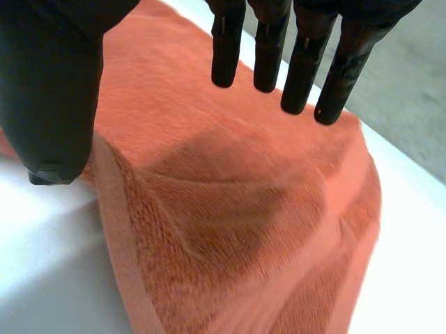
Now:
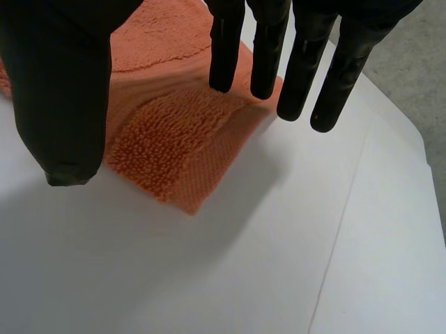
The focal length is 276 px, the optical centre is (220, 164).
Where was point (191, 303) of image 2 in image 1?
out of view
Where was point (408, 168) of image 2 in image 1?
out of view
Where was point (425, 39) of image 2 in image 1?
out of view
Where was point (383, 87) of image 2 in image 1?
[434, 171]
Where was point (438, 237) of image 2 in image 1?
out of view
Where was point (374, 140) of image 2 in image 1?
out of view
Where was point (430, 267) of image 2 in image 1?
out of view
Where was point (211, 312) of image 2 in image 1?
out of view
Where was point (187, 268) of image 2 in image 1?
out of view
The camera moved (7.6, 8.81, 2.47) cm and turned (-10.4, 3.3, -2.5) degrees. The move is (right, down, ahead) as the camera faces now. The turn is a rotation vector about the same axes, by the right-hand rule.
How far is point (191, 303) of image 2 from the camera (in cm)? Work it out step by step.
In image 1: out of view, so can't triangulate
Depth by eye: about 11.3 cm
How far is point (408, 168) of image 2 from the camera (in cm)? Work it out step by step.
In image 1: out of view, so can't triangulate
Depth by eye: about 36.2 cm
